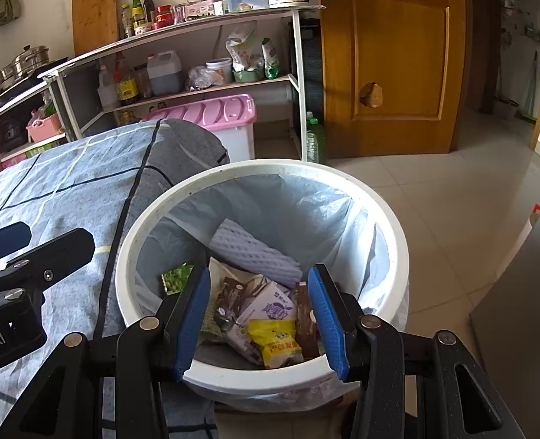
**Question:** Find the distance between the green packet seen at (174, 276) and the camera. Tell me briefly.
**Answer:** From the viewpoint of this photo, the green packet seen at (174, 276) is 25.5 centimetres away.

**Question:** Find the distance between the yellow packet seen at (276, 342) and the camera. Tell me briefly.
**Answer:** From the viewpoint of this photo, the yellow packet seen at (276, 342) is 21.1 centimetres away.

**Question:** Find the distance between the purple carton seen at (271, 304) and the camera. Tell me briefly.
**Answer:** From the viewpoint of this photo, the purple carton seen at (271, 304) is 24.8 centimetres away.

**Question:** Find the distance between the point at (236, 430) and the camera. Tell me briefly.
**Answer:** From the viewpoint of this photo, the point at (236, 430) is 47.1 centimetres away.

**Question:** Find the distance between the point at (210, 211) and the camera. Tell me briefly.
**Answer:** From the viewpoint of this photo, the point at (210, 211) is 30.2 centimetres away.

**Question:** Find the distance between the cloth-covered table seen at (55, 191) and the camera. Tell me briefly.
**Answer:** From the viewpoint of this photo, the cloth-covered table seen at (55, 191) is 31.0 centimetres away.

**Question:** What's the depth of the point at (165, 92) in this frame? Tell me briefly.
**Answer:** From where the picture was taken, the point at (165, 92) is about 111.9 centimetres away.

